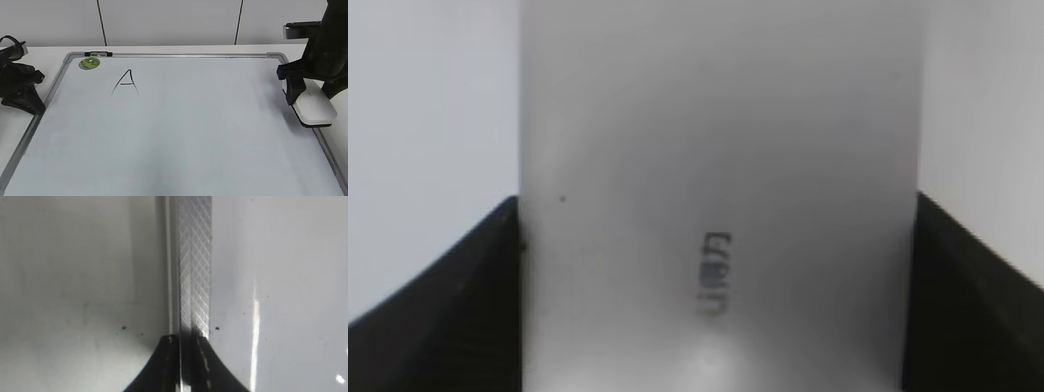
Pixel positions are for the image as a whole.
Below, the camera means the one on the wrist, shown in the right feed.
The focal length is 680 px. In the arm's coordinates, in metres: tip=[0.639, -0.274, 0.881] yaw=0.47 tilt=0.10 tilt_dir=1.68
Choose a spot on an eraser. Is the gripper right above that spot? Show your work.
Eraser: at (722, 137)
Spot straight below the gripper: (711, 239)
Error right in the image ≈ 0.002 m
Error up in the image ≈ 0.025 m
Image right, in the arm's axes = (cos(yaw), sin(yaw)) = (cos(0.47), sin(0.47)) = (0.892, 0.453)
Image up, in the arm's axes = (-sin(yaw), cos(yaw)) = (-0.453, 0.892)
Move = error right × image right + error up × image up = 0.002 × (0.892, 0.453) + 0.025 × (-0.453, 0.892) = (-0.010, 0.023) m
New position = tip + move = (0.639, -0.274) + (-0.010, 0.023) = (0.629, -0.251) m
Distance to move = √((-0.010)² + 0.023²) = 0.025 m
Lined up (within 0.02 m)? 0.025 ≥ 0.02, so no
